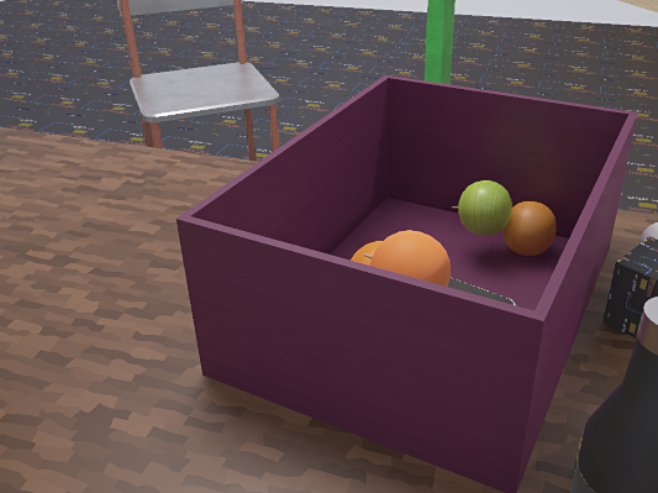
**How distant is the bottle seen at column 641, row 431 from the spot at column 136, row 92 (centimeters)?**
218.8 cm

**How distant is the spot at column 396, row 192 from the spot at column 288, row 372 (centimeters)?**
40.0 cm

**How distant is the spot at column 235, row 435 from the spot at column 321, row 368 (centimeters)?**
9.8 cm

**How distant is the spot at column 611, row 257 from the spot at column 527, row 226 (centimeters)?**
12.0 cm

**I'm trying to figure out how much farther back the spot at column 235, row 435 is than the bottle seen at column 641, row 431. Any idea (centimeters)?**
22.8 cm

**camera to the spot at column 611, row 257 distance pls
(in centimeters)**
80.1 cm

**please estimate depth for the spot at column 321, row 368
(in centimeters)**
56.8 cm

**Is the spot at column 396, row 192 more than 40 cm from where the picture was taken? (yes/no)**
yes

